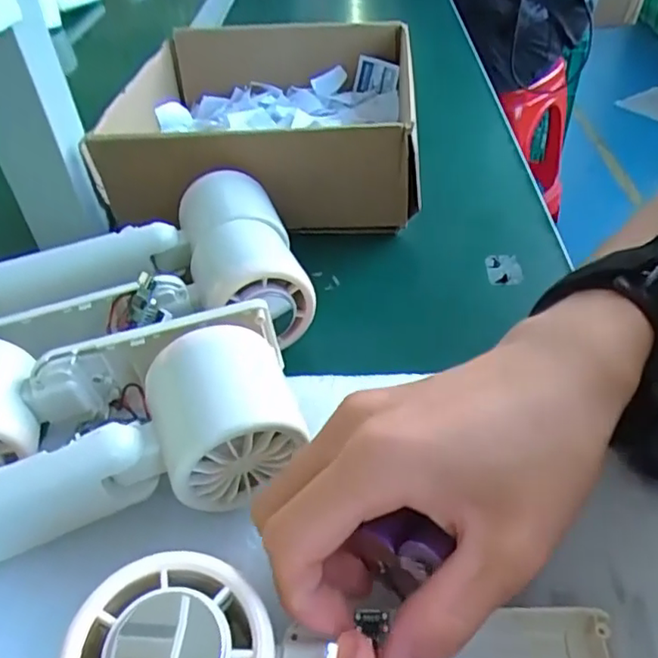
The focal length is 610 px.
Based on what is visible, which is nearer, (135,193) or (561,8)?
(135,193)

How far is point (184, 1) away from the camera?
1.17m

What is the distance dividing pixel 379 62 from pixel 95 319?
1.099 feet

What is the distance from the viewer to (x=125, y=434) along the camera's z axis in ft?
0.75

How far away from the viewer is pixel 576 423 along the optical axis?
18.7 cm

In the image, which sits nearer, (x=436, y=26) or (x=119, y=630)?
(x=119, y=630)

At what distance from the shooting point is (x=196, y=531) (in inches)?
9.47

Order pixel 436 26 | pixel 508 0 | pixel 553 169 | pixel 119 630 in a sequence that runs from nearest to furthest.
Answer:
pixel 119 630 → pixel 436 26 → pixel 508 0 → pixel 553 169

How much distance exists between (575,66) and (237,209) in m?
1.62

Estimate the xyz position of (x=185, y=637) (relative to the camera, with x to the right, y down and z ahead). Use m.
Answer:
(-0.039, 0.084, 0.164)

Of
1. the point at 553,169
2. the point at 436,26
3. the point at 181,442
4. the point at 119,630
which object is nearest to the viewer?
the point at 119,630

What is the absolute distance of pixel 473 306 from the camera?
35.5 centimetres

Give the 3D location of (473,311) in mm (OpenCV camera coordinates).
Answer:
(84, -10, 351)

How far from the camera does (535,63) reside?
1277 millimetres

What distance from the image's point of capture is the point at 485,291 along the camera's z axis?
1.178ft

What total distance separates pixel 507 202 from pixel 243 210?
0.21 meters

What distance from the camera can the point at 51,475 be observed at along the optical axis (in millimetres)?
220

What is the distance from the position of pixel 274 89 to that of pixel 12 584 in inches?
16.71

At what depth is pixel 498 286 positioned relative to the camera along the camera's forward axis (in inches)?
14.11

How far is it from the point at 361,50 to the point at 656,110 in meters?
2.43

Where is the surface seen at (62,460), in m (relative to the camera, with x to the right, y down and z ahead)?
(-0.097, 0.048, 0.220)

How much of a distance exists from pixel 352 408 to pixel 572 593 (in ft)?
0.36

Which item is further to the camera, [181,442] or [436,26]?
[436,26]
